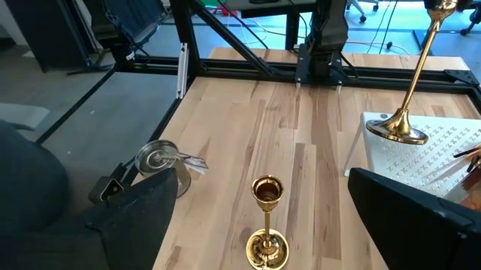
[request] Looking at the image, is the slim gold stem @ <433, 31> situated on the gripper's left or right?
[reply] Right
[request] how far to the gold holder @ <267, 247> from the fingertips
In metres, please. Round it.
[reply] 0.31 m
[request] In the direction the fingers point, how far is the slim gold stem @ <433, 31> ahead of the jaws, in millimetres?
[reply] 175 mm
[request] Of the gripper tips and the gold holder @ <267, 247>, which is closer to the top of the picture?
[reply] The gripper tips
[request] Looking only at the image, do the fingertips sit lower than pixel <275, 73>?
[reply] Yes
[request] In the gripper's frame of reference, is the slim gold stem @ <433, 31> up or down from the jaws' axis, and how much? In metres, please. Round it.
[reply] Up by 0.07 m
